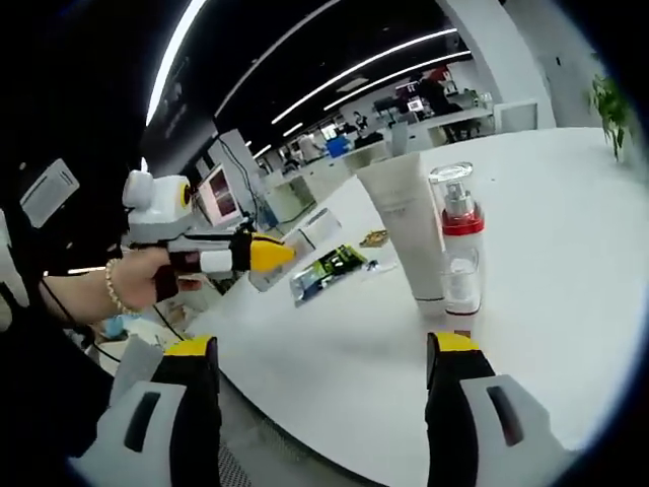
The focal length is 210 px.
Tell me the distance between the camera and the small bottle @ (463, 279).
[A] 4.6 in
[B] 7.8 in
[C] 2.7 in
A
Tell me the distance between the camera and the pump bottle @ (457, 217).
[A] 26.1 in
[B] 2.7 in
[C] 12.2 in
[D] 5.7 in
D
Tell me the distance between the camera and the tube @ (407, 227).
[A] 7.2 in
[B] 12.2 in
A
